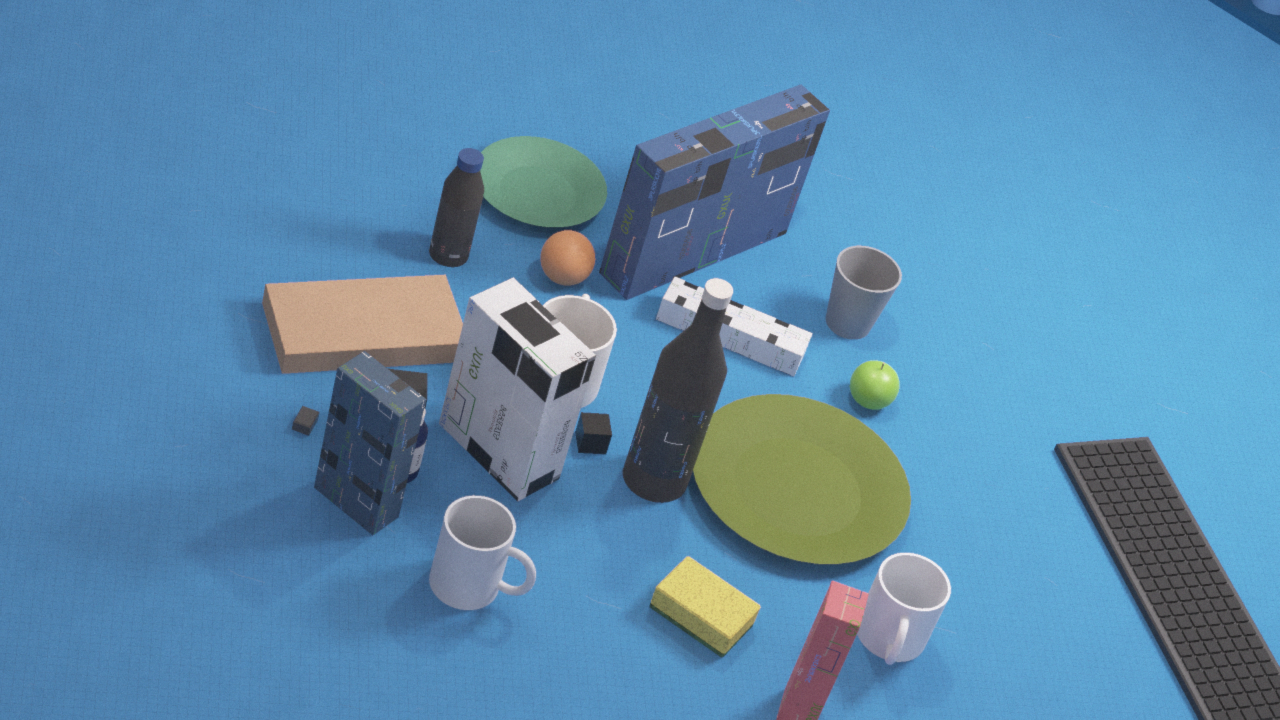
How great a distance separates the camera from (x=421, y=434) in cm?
262.0

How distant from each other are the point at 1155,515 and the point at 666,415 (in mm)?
642

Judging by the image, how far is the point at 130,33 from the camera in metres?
3.10

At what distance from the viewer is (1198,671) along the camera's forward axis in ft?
8.88

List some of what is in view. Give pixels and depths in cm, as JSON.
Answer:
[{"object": "box", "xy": [712, 190], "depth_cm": 291.1}, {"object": "bottle", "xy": [680, 403], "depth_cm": 261.7}]

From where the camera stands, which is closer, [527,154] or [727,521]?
[727,521]

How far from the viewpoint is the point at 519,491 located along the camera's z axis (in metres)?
2.67

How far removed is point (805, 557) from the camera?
8.830 feet

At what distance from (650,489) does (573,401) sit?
16.4cm

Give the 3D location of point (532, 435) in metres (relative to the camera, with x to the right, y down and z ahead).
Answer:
(-0.116, 0.082, 2.610)

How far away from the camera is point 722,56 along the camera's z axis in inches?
131.99

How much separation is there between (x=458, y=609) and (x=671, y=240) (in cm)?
60.0

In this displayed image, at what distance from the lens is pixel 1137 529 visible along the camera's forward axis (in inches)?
112.06

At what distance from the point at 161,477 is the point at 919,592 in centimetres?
83.6

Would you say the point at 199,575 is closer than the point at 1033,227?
Yes

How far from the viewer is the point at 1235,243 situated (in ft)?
10.87

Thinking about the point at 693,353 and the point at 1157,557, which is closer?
the point at 693,353

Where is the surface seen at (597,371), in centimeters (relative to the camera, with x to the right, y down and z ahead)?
(-4.9, 1.3, 277.3)
